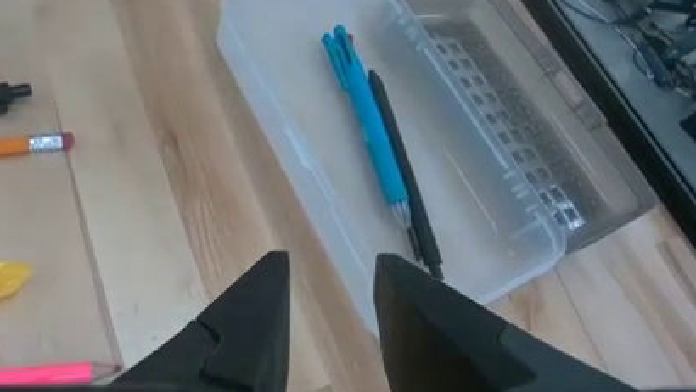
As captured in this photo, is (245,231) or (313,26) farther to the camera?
(313,26)

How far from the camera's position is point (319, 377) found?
0.258m

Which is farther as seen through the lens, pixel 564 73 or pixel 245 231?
pixel 564 73

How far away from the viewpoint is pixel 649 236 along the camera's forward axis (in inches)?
17.82

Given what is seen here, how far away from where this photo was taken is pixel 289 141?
0.281m

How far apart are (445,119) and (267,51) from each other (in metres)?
0.123

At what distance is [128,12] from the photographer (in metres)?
0.306

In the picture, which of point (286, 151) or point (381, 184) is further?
point (381, 184)

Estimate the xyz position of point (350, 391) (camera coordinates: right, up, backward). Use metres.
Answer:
(0.000, -0.091, -0.263)

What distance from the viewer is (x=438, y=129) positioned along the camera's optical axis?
1.220 feet

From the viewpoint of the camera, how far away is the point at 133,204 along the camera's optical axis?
0.252 metres

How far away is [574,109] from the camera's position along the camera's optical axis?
45.0cm

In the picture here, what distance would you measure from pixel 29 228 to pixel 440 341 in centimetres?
20.8

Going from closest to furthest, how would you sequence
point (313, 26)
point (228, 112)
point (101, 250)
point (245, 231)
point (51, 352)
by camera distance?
1. point (51, 352)
2. point (101, 250)
3. point (245, 231)
4. point (228, 112)
5. point (313, 26)

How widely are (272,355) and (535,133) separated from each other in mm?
404

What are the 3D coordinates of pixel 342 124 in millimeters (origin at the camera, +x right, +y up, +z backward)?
(-5, 44, -344)

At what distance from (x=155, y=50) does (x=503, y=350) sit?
284 millimetres

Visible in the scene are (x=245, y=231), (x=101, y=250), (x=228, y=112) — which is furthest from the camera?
(x=228, y=112)

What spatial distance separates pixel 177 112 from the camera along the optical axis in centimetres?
28.9

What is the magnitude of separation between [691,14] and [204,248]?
346.2 centimetres

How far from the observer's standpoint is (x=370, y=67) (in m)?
0.380

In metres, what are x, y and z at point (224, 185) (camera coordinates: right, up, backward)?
(-0.064, 0.005, -0.282)

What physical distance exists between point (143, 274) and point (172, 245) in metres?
0.020
